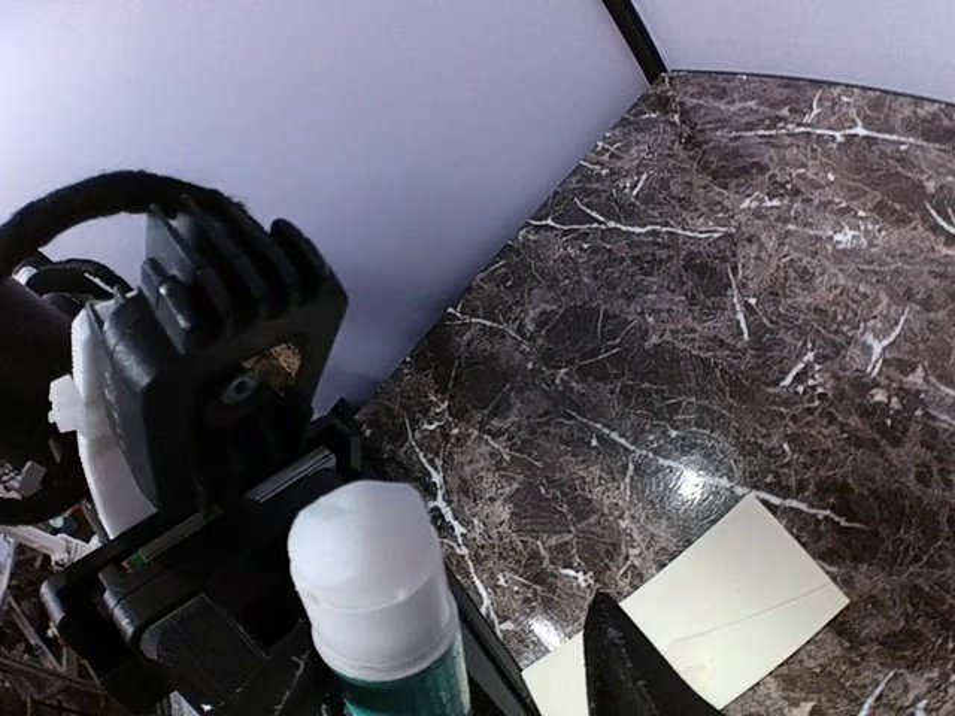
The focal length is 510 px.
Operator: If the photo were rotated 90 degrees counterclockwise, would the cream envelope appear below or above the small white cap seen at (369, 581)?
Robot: above
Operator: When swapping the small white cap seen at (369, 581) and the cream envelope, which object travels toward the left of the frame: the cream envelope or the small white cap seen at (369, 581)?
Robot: the cream envelope
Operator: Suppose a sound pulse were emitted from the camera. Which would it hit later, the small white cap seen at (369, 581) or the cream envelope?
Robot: the cream envelope
